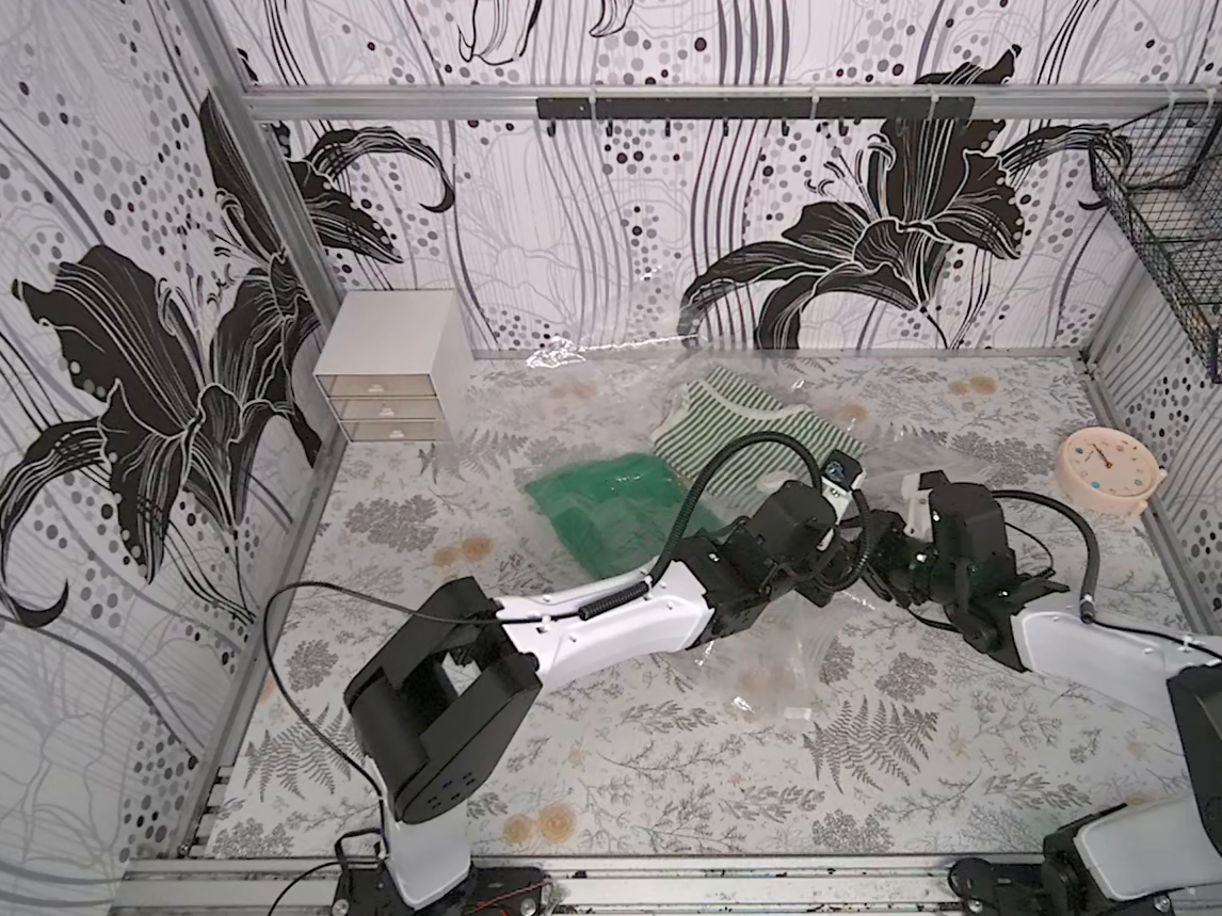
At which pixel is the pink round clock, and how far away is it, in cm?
(1103, 470), 105.8 cm
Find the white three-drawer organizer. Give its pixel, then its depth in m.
(392, 365), 1.025 m
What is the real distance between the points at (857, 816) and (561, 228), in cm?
82.4
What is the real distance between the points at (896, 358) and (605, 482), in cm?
51.7
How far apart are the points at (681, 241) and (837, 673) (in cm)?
62.1
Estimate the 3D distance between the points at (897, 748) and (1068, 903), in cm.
21.9
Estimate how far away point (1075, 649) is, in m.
0.59
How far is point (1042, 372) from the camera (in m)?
1.21
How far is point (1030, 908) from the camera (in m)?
0.74
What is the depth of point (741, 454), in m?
0.68
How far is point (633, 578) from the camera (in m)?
0.58
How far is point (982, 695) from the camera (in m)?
0.89
